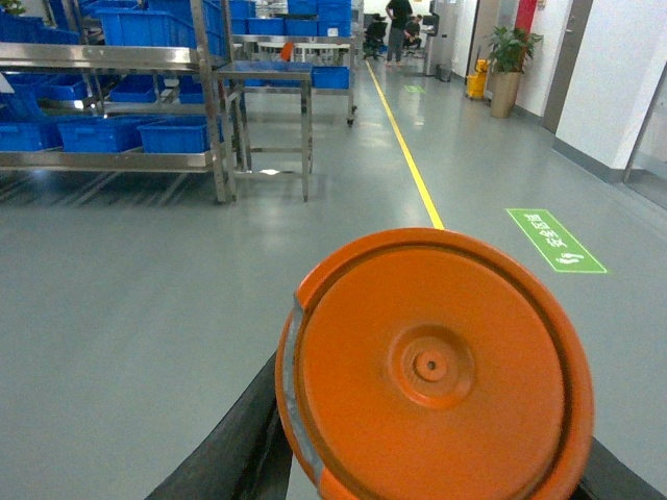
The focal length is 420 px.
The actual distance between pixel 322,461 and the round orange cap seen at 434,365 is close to 2.3 cm.
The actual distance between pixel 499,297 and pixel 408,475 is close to 3.1 cm.
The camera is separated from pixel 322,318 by 6.9 cm.
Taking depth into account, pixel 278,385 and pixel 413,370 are 2.2 cm apart.
